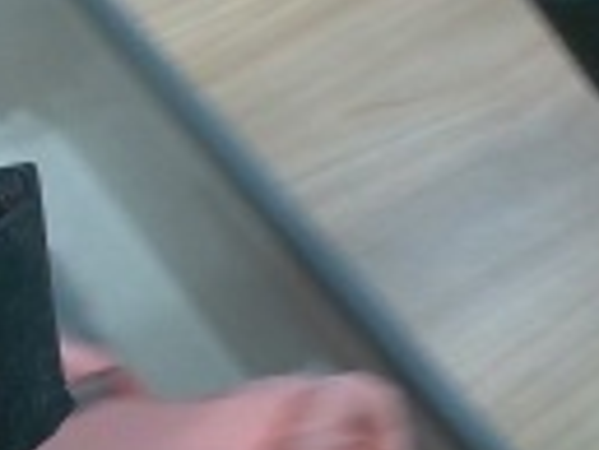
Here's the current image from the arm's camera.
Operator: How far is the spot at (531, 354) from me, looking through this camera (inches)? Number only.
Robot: 11
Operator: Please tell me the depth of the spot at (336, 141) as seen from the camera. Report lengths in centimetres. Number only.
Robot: 33
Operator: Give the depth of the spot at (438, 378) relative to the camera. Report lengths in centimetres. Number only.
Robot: 19
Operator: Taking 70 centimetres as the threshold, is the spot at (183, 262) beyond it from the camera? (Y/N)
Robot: N
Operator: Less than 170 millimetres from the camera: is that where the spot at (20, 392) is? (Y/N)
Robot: Y
